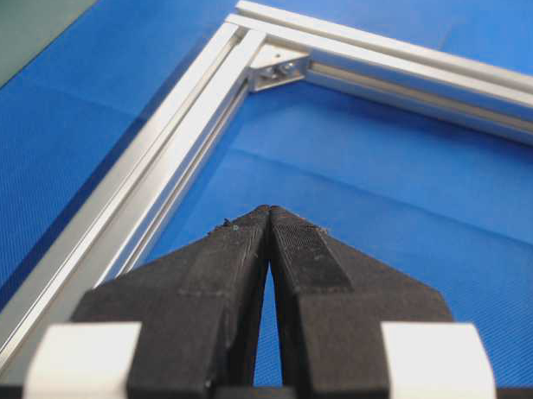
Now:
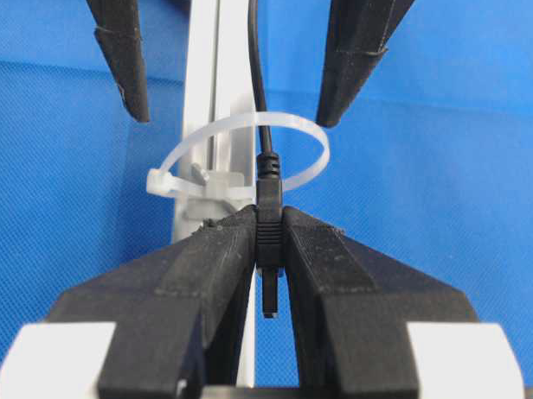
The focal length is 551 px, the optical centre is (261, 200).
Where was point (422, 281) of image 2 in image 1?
on the gripper
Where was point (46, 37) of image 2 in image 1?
[514, 209]
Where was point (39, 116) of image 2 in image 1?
[519, 281]
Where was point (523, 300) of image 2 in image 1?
out of view
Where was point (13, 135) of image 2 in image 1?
[500, 293]
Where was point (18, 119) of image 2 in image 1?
[502, 280]
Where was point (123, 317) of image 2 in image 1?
on the gripper
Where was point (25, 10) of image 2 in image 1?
[493, 182]
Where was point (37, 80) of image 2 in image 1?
[513, 248]
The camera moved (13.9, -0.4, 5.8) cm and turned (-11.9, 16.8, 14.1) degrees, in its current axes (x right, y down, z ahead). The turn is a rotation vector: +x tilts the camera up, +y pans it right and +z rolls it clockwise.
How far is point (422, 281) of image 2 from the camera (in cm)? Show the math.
In image 1: it moves with the camera, so can't triangulate
Estimated depth ≈ 8.1 cm
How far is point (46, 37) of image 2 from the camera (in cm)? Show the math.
In image 1: (514, 209)
Lens distortion: small
With the camera's turn undone = (514, 209) rotated by (11.9, -16.8, -14.1) degrees = (324, 58)
Shift in x = 324 - 46 = 278 px
Pixels from centre = 324 - 261 = 63 px
Depth = (focal length * move right - pixels from centre * move ahead) / shift = (551 * 13.9 - 63 * 5.8) / 278 = (7658.9 - 365.4) / 278 = 7293.5 / 278 = 26.2 cm
